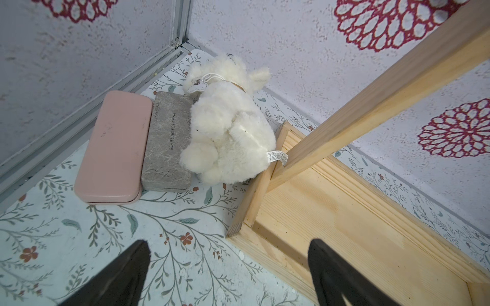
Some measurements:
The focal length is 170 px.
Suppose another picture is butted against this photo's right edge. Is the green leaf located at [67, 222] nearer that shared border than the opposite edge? No
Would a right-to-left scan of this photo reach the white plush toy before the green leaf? Yes
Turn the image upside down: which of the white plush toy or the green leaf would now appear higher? The green leaf
